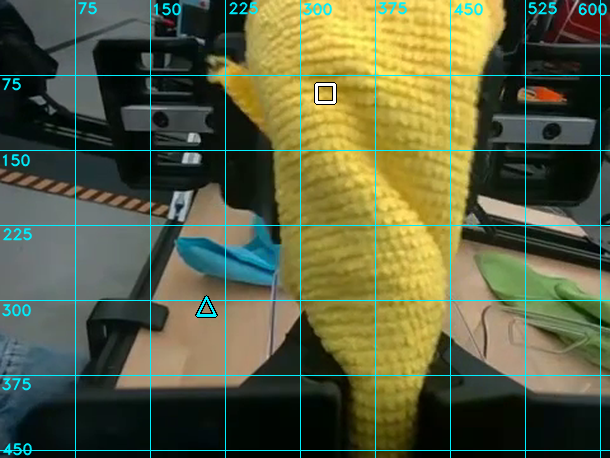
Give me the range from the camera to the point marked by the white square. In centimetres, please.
I'd say 7.0 cm.
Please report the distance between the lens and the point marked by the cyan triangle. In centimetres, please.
Its depth is about 39.2 cm.
